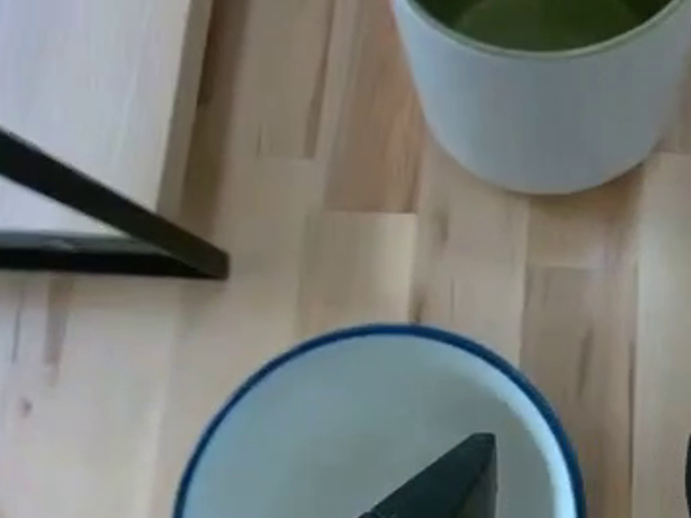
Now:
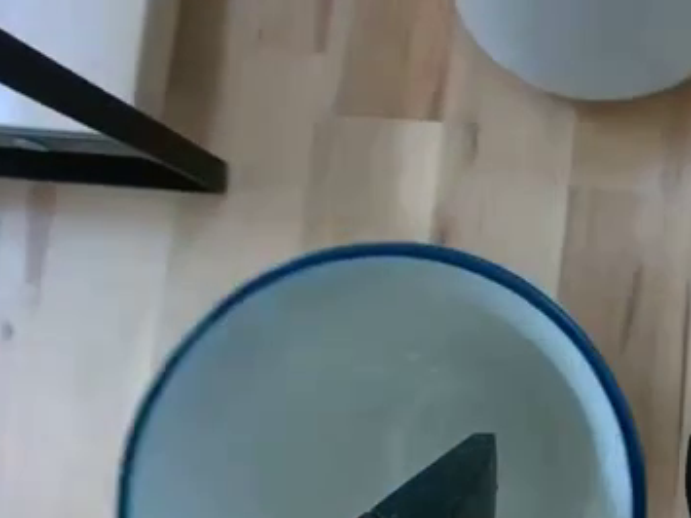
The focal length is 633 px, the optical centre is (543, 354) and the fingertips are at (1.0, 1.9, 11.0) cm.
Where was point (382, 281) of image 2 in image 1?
[380, 356]
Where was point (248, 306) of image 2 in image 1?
[279, 376]
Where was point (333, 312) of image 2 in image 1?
[343, 378]
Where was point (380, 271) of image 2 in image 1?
[379, 347]
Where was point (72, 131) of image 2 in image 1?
[99, 233]
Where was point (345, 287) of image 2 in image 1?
[351, 362]
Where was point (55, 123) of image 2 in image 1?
[85, 228]
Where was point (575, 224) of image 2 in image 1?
[532, 297]
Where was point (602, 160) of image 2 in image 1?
[553, 243]
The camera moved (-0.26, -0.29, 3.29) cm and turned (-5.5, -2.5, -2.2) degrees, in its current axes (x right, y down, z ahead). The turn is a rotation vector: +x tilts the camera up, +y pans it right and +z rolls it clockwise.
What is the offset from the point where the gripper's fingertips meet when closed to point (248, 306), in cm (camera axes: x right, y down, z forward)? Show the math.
Match in image 1: (279, 376)
Lens distortion: small
Corrected for the turn = (279, 376) rotated by (5.5, 2.5, 2.2) degrees = (311, 306)
Shift in x = 311 - 248 = 63 px
Pixels from centre = 311 - 543 = -232 px
Depth = (focal length * move right - pixels from centre * move ahead) / shift = (633 * (-0.26) - (-232) * 3.29) / 63 = (-164.58 - (-763.28)) / 63 = 598.7 / 63 = 9.5 cm
Right of the camera = (x - centre x) * depth / focal length = (248 - 543) * 9.5 / 633 = -4.4 cm
Down from the camera = (y - centre y) * depth / focal length = (306 - 354) * 9.5 / 633 = -0.7 cm
Offset = (right, down, depth) - fingertips = (-4.4, -0.7, 9.5) - (1.0, 1.9, 11.0) = (-5.4, -2.6, -1.5) cm
If I closed now, would that point be between the fingertips? no
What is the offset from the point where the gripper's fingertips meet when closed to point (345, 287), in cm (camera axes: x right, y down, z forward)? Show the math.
Match in image 1: (351, 362)
Lens distortion: small
Corrected for the turn = (351, 362) rotated by (5.5, 2.5, 2.2) degrees = (381, 295)
Shift in x = 381 - 345 = 36 px
Pixels from centre = 381 - 543 = -162 px
Depth = (focal length * move right - pixels from centre * move ahead) / shift = (633 * (-0.26) - (-162) * 3.29) / 36 = (-164.58 - (-532.98)) / 36 = 368.4 / 36 = 10.2 cm
Right of the camera = (x - centre x) * depth / focal length = (345 - 543) * 10.2 / 633 = -3.2 cm
Down from the camera = (y - centre y) * depth / focal length = (287 - 354) * 10.2 / 633 = -1.1 cm
Offset = (right, down, depth) - fingertips = (-3.2, -1.1, 10.2) - (1.0, 1.9, 11.0) = (-4.2, -3.0, -0.8) cm
If I closed now, would that point be between the fingertips? no
